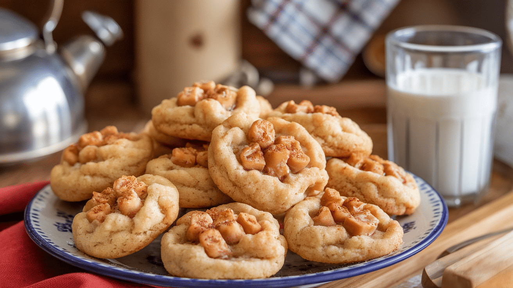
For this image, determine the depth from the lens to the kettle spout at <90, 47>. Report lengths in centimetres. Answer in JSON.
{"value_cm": 67.1}

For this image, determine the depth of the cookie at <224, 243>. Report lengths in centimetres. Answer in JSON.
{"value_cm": 38.3}

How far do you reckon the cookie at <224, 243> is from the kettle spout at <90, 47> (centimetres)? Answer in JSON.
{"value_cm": 34.6}

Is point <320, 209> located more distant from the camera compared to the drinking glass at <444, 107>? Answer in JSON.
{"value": false}

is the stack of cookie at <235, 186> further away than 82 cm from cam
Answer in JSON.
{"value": false}

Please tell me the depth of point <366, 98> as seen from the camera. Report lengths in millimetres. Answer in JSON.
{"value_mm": 759}

